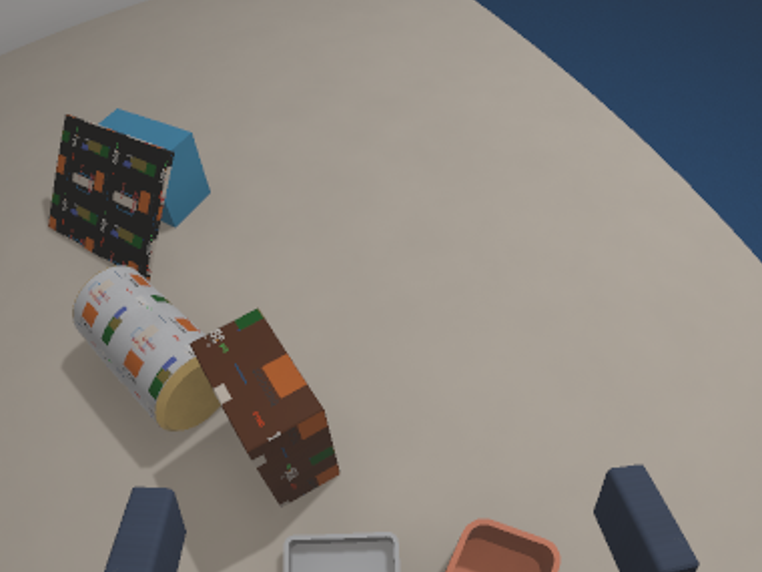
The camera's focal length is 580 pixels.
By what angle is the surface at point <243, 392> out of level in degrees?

0 deg.

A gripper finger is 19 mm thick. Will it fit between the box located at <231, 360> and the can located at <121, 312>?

No.

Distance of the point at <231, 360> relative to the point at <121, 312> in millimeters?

116 mm.

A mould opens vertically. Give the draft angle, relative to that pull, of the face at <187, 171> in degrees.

0 deg.

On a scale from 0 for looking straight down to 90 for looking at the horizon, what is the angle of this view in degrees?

38 deg.

